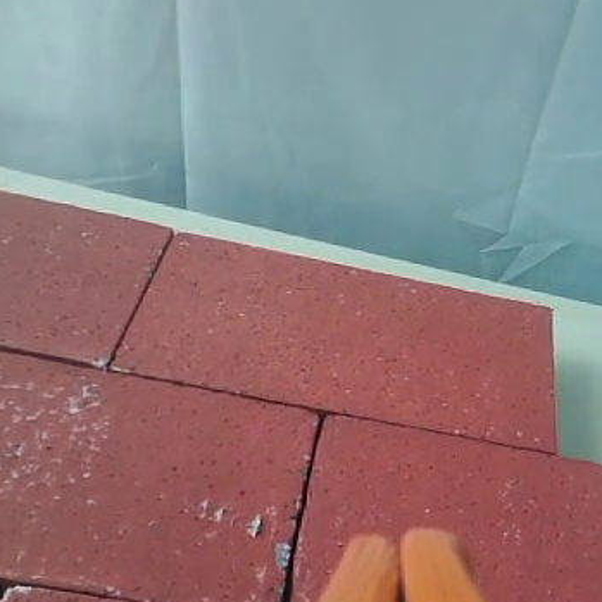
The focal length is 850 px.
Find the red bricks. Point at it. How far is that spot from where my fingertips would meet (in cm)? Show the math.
Where the fingertips would meet: at (405, 595), depth ≈ 12.0 cm
Red bricks: at (376, 345), depth ≈ 48.2 cm
Ahead = object depth - fingertip depth = 48.2 - 12.0 = 36.2 cm
Right of the fingertips ≈ -1.8 cm
Down from the fingertips ≈ -4.6 cm
Straight-line distance = √(ahead² + right² + down²) = √(36.2² + (-1.8)² + (-4.6)²) = 36.5 cm
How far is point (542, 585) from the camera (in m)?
0.397
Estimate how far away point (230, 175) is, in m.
0.623
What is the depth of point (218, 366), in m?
0.449
